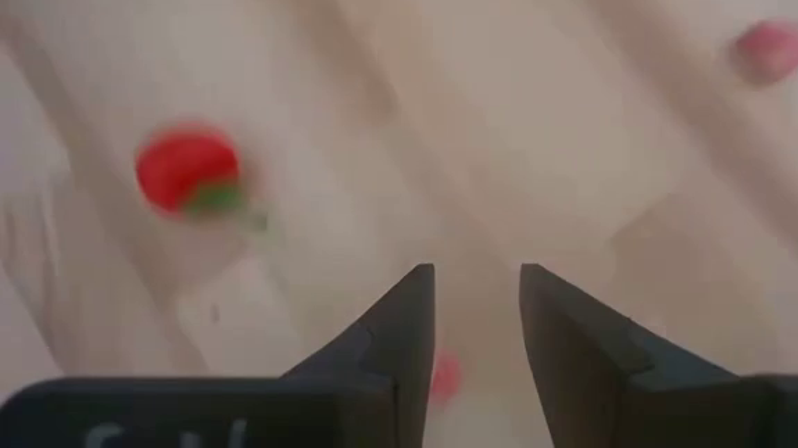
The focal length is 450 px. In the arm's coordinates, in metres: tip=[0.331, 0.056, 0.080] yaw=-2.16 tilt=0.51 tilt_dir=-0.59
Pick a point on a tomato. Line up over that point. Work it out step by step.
Tomato: at (186, 162)
Spot straight below the gripper: (464, 272)
Gap right in the image ≈ -0.116 m
Gap up in the image ≈ 0.046 m
Image right, in the arm's axes = (cos(yaw), sin(yaw)) = (cos(-2.16), sin(-2.16)) = (-0.556, -0.831)
Image up, in the arm's axes = (-sin(yaw), cos(yaw)) = (0.831, -0.556)
Move = gap right · image right + gap up · image up = -0.116 · (-0.556, -0.831) + 0.046 · (0.831, -0.556) = (0.103, 0.071) m
Goal = tip + move = (0.331, 0.056) + (0.103, 0.071) = (0.434, 0.127) m
Length of the move = √(0.103² + 0.071²) = 0.125 m
Already lined up (within 0.02 m)? 0.125 ≥ 0.02, so no
